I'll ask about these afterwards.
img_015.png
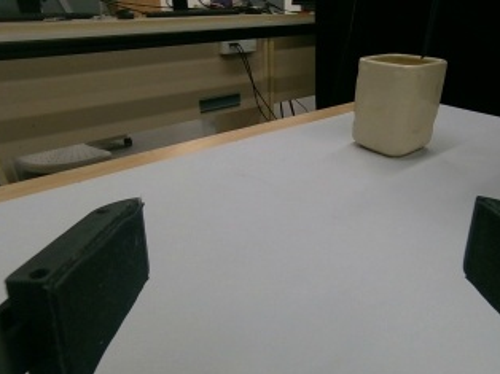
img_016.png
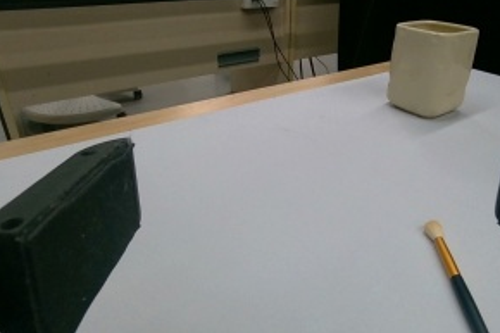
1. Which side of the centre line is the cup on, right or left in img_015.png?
right
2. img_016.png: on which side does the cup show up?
right
